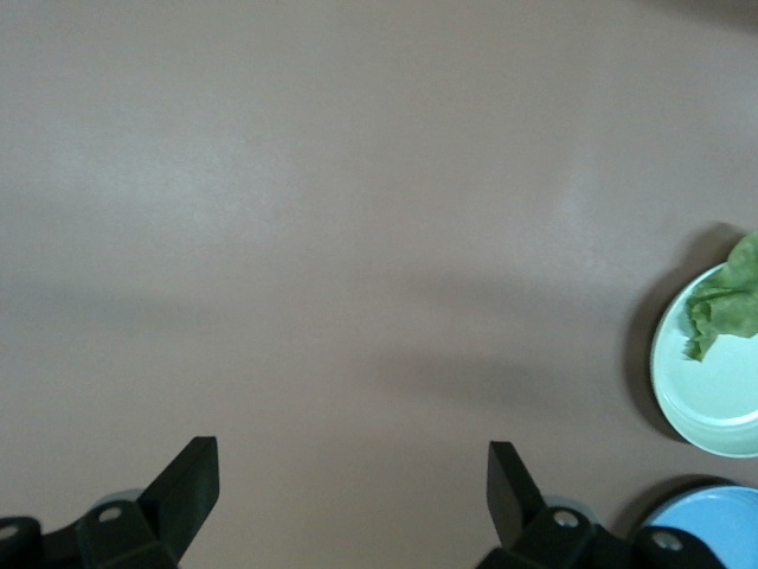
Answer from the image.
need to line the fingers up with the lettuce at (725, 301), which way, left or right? The answer is right.
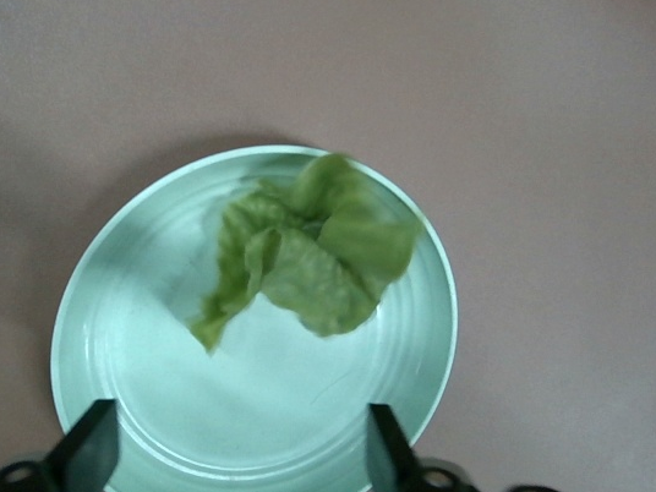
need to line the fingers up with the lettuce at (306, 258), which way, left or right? The answer is right.
